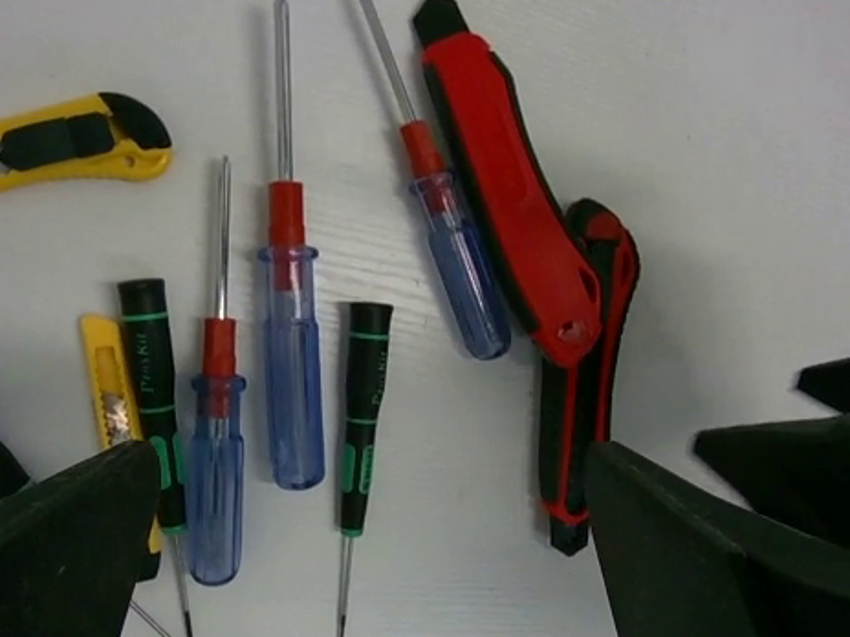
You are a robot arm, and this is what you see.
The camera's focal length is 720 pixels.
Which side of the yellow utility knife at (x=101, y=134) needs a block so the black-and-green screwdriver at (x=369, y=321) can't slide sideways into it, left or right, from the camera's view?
right
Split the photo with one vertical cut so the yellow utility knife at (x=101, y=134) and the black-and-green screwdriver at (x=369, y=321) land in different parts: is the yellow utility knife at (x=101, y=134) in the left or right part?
left
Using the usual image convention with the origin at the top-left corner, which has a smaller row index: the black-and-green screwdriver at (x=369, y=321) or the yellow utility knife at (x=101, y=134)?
the yellow utility knife
